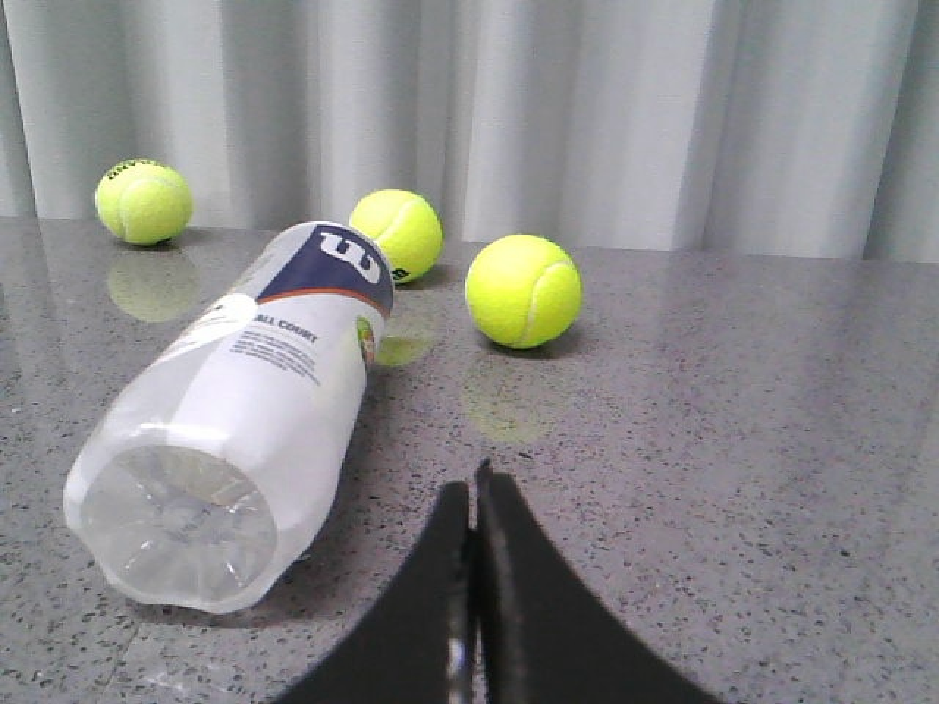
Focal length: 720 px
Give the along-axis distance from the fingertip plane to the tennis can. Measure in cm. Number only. 8.4
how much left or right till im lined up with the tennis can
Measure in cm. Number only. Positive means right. -6.6
